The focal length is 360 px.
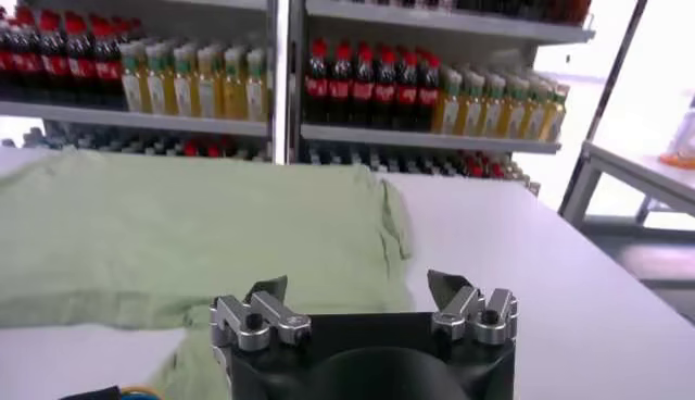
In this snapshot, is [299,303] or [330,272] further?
[330,272]

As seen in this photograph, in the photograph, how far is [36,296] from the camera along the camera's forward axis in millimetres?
321

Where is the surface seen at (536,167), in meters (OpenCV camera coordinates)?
(0.955, -0.187, 1.847)

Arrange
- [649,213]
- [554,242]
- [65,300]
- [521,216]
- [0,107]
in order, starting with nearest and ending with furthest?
[65,300], [554,242], [521,216], [0,107], [649,213]

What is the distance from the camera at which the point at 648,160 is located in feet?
3.122

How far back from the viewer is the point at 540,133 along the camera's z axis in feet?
4.009

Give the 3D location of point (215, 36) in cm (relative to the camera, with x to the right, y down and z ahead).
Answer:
(-50.8, -62.5, 133.2)

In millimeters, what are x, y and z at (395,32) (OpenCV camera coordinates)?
(167, -651, 1357)

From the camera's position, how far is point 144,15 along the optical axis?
1.289 metres

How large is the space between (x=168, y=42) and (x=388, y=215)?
1.031 meters

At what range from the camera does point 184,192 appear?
0.526 metres

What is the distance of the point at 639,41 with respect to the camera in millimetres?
1706

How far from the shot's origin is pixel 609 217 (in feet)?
7.202

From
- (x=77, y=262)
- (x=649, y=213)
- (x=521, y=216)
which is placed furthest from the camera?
(x=649, y=213)

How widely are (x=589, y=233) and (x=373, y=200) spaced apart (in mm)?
2193

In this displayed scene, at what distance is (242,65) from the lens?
1.106 m

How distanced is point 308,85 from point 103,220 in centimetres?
78.8

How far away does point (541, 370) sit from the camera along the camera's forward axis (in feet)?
1.008

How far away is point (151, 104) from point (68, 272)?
90.0cm

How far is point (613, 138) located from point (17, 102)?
2557 millimetres

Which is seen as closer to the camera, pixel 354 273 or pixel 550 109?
pixel 354 273

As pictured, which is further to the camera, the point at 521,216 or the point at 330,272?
the point at 521,216

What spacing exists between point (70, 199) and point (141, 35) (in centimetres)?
100.2
